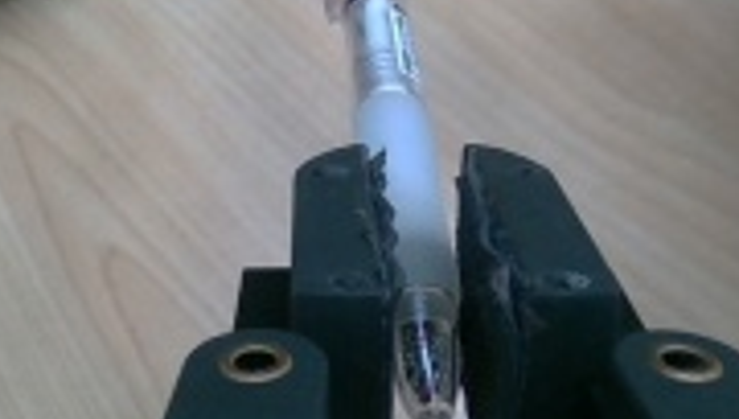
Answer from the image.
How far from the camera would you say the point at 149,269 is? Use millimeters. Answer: About 197 millimeters
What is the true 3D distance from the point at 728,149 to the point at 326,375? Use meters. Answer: About 0.172 meters
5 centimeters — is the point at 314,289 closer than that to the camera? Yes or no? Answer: No
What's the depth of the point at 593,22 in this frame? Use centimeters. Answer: About 24.4 centimeters
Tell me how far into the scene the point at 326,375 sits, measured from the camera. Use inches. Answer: About 2.8 inches
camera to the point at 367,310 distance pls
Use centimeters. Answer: About 7.8 centimeters
